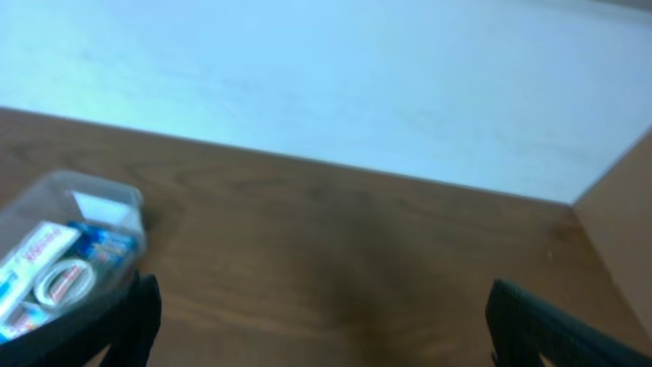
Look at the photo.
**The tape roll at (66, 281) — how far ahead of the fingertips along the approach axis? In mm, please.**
220mm.

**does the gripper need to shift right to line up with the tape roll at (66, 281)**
No.

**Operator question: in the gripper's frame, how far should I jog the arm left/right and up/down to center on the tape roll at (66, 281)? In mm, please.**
296mm left, 189mm down.

